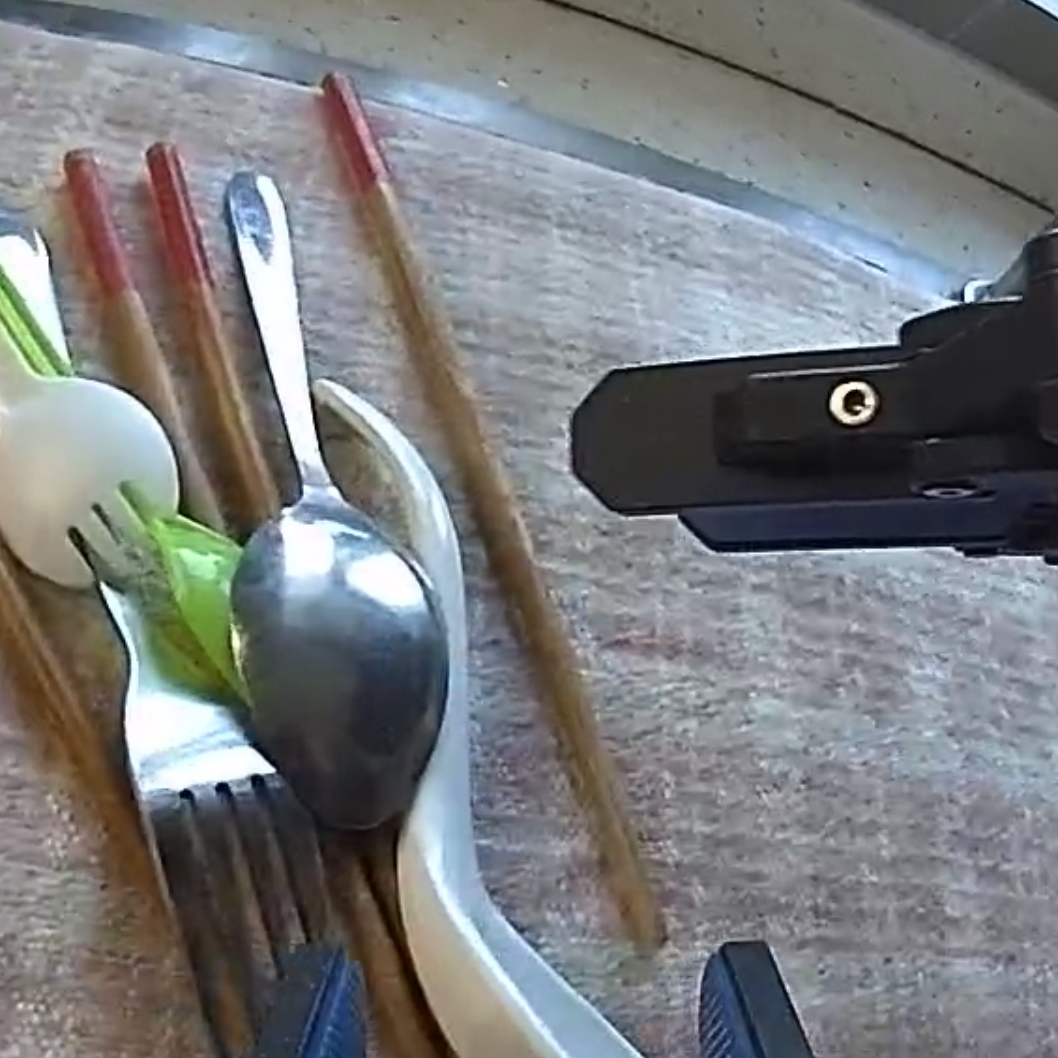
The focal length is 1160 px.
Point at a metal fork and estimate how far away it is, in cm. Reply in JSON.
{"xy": [231, 832], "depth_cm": 15.5}
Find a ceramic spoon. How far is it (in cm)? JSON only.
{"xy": [542, 1051], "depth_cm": 14.7}
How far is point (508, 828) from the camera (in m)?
0.185
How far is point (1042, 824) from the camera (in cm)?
22.5
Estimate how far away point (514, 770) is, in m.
0.190
